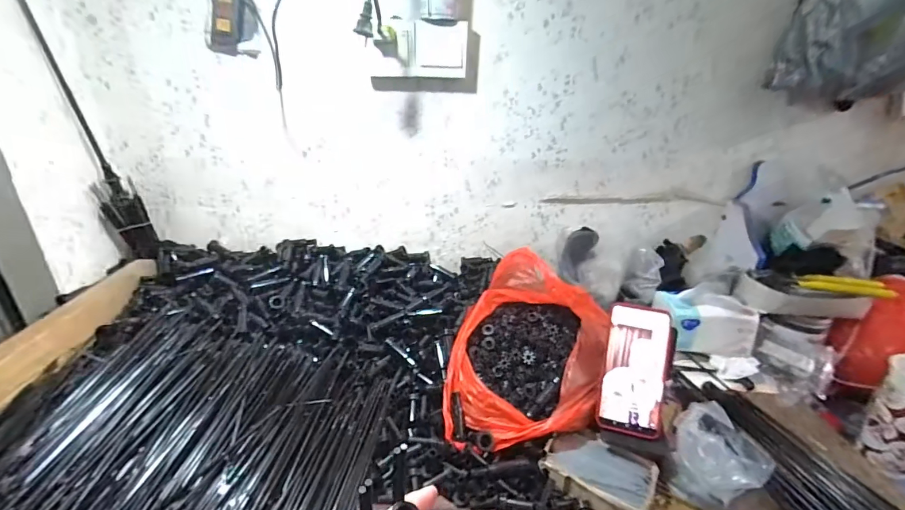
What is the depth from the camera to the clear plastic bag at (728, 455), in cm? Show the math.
Opposite edges: (684, 410), (761, 487)
True size across the view ≈ 13.9 cm
Size in pixels = √((761 - 684)² + (487 - 410)²) = 109 px
Focal length ≈ 410 px
Distance = focal length · true size / size in pixels = 410 · 13.9 / 109 = 52.3 cm
